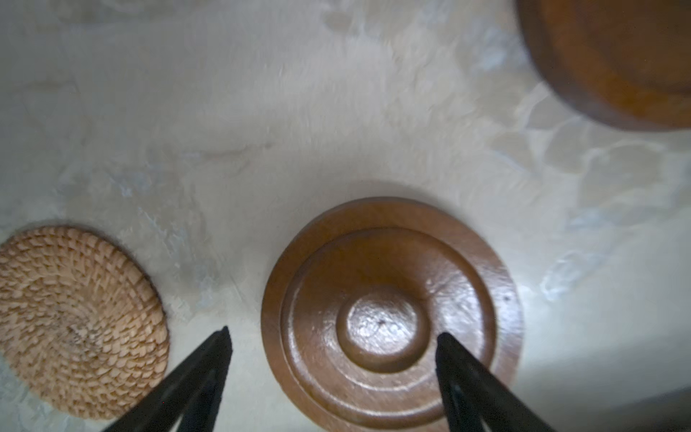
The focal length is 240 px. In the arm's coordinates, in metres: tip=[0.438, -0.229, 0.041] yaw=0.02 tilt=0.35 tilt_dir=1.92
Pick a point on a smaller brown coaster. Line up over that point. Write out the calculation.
Smaller brown coaster: at (385, 276)
Spot straight below the gripper: (333, 326)
Offset right in the image ≈ 0.021 m
Offset up in the image ≈ 0.023 m
Image right, in the arm's axes = (cos(yaw), sin(yaw)) = (cos(0.02), sin(0.02)) = (1.000, 0.020)
Image up, in the arm's axes = (-sin(yaw), cos(yaw)) = (-0.020, 1.000)
Move = offset right × image right + offset up × image up = 0.021 × (1.000, 0.020) + 0.023 × (-0.020, 1.000) = (0.021, 0.023) m
Goal = tip + move = (0.438, -0.229) + (0.021, 0.023) = (0.459, -0.206) m
Length of the move = √(0.021² + 0.023²) = 0.031 m
Lined up to begin with (within 0.02 m)? 0.031 ≥ 0.02, so no
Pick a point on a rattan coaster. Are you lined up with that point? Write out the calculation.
Rattan coaster: at (85, 332)
Spot straight below the gripper: (333, 326)
Offset right in the image ≈ -0.136 m
Offset up in the image ≈ -0.016 m
Image right, in the arm's axes = (cos(yaw), sin(yaw)) = (cos(0.02), sin(0.02)) = (1.000, 0.020)
Image up, in the arm's axes = (-sin(yaw), cos(yaw)) = (-0.020, 1.000)
Move = offset right × image right + offset up × image up = -0.136 × (1.000, 0.020) + (-0.016) × (-0.020, 1.000) = (-0.136, -0.019) m
Goal = tip + move = (0.438, -0.229) + (-0.136, -0.019) = (0.302, -0.248) m
Length of the move = √((-0.136)² + (-0.019)²) = 0.137 m
Lined up (within 0.02 m)? 0.137 ≥ 0.02, so no
